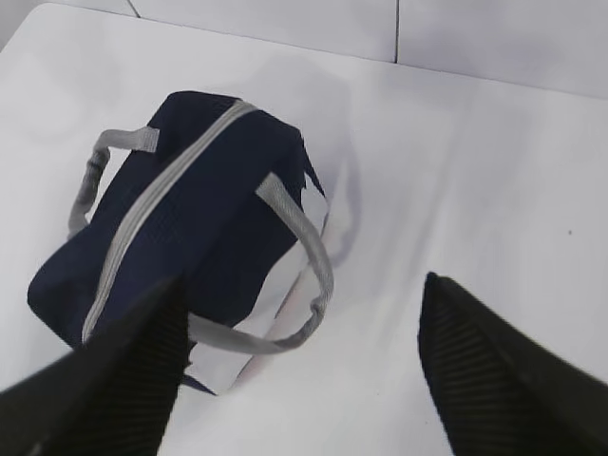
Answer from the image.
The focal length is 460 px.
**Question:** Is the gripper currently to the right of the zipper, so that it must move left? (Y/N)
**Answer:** Y.

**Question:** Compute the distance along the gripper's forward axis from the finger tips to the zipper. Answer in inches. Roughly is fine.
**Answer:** 7 in.

